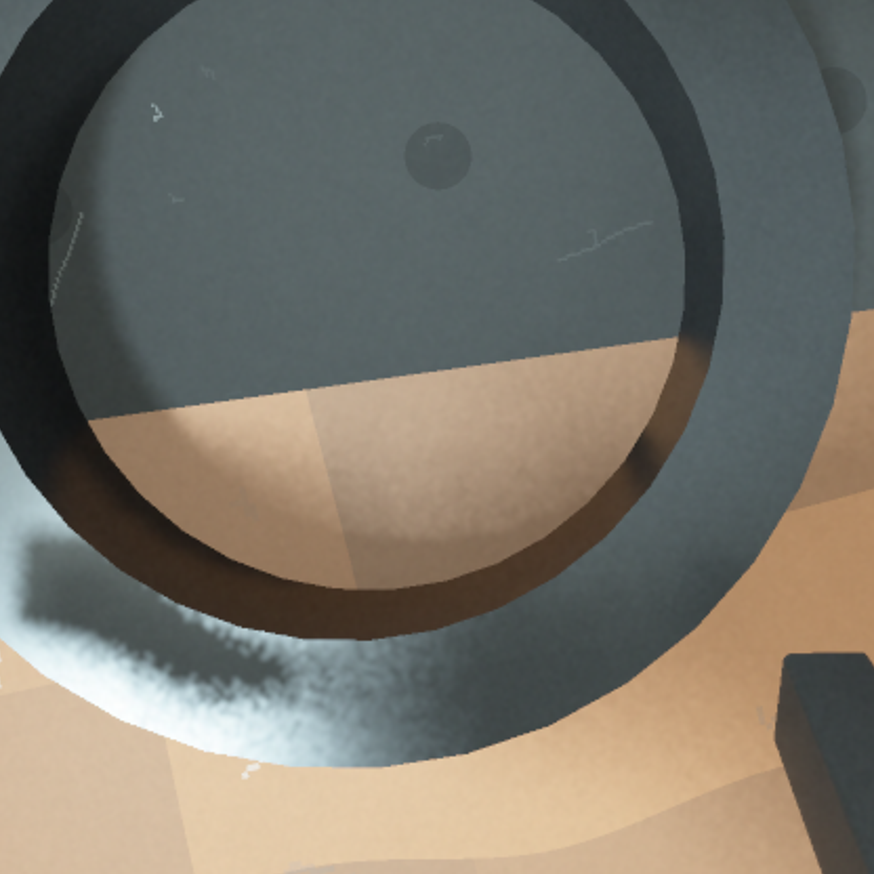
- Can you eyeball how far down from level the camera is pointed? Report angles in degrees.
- 84 deg
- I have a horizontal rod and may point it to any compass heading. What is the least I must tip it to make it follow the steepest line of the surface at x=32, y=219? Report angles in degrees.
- 90 deg
